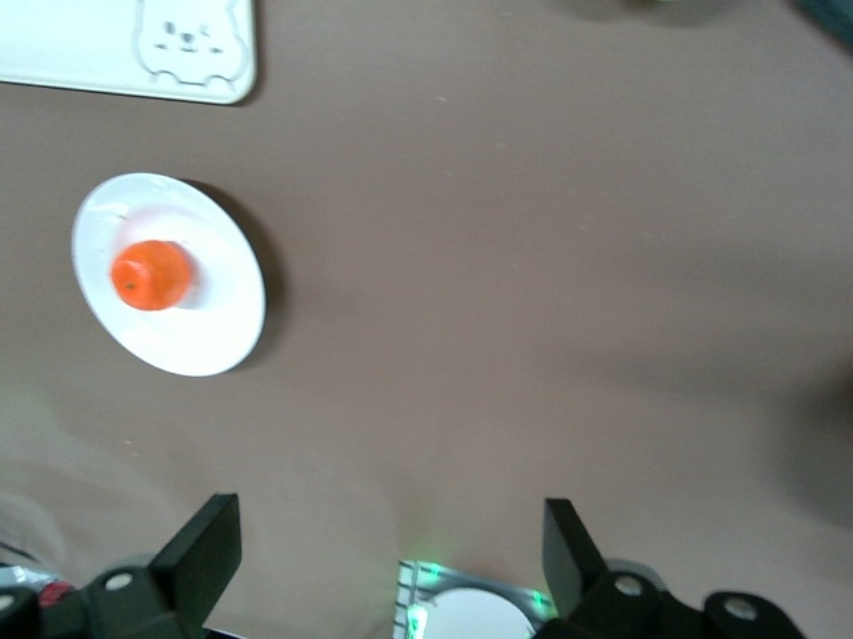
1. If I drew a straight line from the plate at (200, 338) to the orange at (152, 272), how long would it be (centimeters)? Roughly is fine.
~10cm
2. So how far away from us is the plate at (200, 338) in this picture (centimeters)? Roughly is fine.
59cm from the camera.
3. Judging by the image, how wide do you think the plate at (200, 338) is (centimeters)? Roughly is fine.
About 23cm.
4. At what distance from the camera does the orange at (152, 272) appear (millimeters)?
Maybe 517mm.
